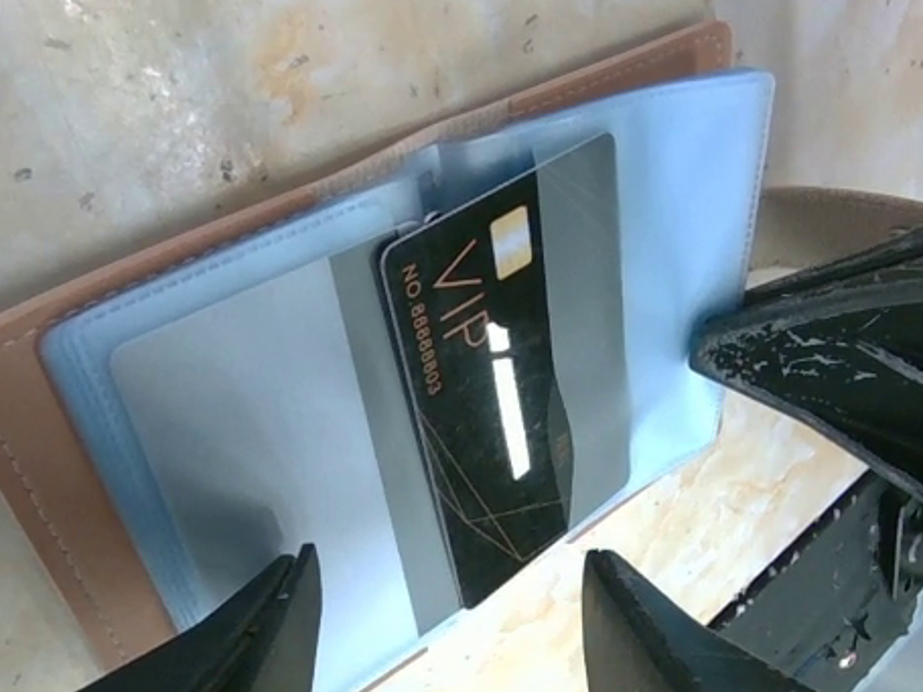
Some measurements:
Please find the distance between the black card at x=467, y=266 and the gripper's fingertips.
I'd put it at 0.053 m.

